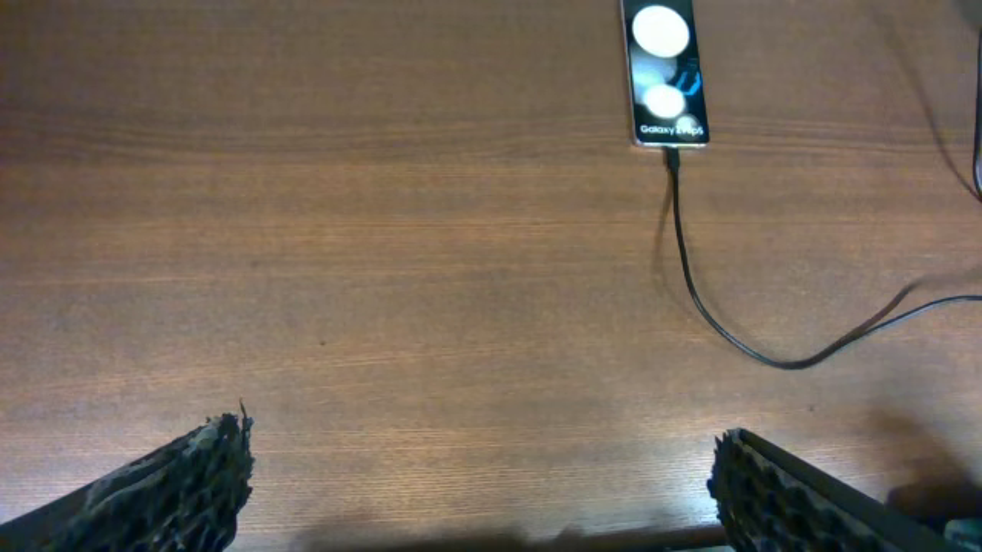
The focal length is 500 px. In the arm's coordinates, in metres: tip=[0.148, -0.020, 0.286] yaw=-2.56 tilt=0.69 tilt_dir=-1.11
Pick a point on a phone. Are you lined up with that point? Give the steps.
Phone: at (669, 121)
Where the gripper would land, going straight down: (451, 408)
Offset right in the picture ≈ 0.192 m
Offset up in the picture ≈ 0.254 m
Picture right, in the arm's axes = (cos(yaw), sin(yaw)) = (cos(-2.56), sin(-2.56)) = (-0.836, -0.549)
Picture up, in the arm's axes = (-sin(yaw), cos(yaw)) = (0.549, -0.836)
Move = offset right × picture right + offset up × picture up = 0.192 × (-0.836, -0.549) + 0.254 × (0.549, -0.836) = (-0.021, -0.318) m
Target = tip + move = (0.148, -0.020) + (-0.021, -0.318) = (0.127, -0.338) m
Distance to move = √((-0.021)² + (-0.318)²) = 0.319 m
Lined up (within 0.02 m)? 0.319 ≥ 0.02, so no
